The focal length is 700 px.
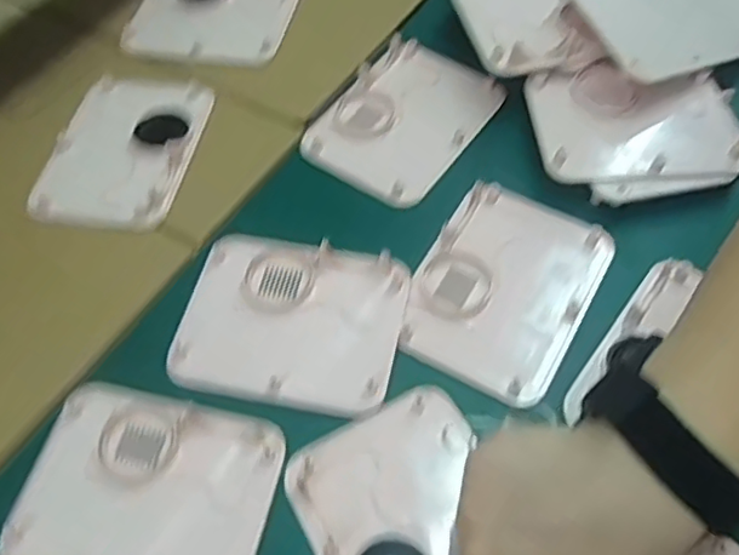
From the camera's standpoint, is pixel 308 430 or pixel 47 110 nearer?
pixel 308 430

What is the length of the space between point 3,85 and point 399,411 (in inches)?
16.18

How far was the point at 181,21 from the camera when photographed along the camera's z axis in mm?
548

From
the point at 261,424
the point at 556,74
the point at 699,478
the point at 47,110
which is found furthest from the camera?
the point at 47,110

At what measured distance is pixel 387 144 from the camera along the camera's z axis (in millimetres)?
476

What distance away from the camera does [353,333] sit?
400 mm

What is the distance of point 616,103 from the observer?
0.464 meters

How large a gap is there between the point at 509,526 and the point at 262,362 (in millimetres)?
169

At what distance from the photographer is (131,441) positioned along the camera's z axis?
14.65 inches

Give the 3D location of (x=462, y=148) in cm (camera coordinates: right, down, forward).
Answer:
(6.2, -8.7, 47.2)

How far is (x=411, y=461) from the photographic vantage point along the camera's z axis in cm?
36.4

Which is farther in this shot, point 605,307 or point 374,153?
point 374,153

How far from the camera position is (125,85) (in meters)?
0.507

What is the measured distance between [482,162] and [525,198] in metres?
0.039

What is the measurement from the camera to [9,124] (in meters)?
0.528

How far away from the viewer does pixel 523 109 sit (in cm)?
46.4

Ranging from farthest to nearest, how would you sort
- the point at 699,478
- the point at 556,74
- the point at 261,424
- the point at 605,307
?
1. the point at 556,74
2. the point at 605,307
3. the point at 261,424
4. the point at 699,478

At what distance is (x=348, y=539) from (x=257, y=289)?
6.01 inches

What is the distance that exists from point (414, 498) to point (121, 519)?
147 mm

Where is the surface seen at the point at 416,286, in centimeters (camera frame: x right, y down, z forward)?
(2.7, 0.5, 41.2)

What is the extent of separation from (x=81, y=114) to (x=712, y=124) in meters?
0.429

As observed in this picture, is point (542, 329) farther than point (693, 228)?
No

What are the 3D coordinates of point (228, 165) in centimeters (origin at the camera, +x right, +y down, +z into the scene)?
(-9.5, -7.5, 47.3)
